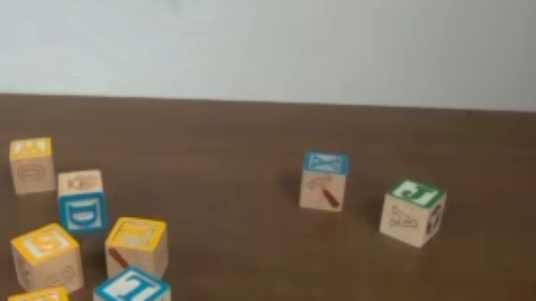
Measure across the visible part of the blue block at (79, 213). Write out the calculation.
Actual span: about 3.1 cm
Endpoints: (59, 215), (105, 211)
Span in pixels = sqrt((105 - 59)^2 + (215 - 211)^2) = 46 px
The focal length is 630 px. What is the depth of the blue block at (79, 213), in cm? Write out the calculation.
Distance from the camera = focal length * actual span / span in pixels = 630 * 3.1 / 46 = 42.5 cm
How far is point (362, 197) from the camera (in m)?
0.470
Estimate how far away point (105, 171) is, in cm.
50.5
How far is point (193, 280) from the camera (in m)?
0.387
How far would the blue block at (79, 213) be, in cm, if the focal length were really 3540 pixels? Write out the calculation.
Distance from the camera = focal length * actual span / span in pixels = 3540 * 3.1 / 46 = 238.6 cm
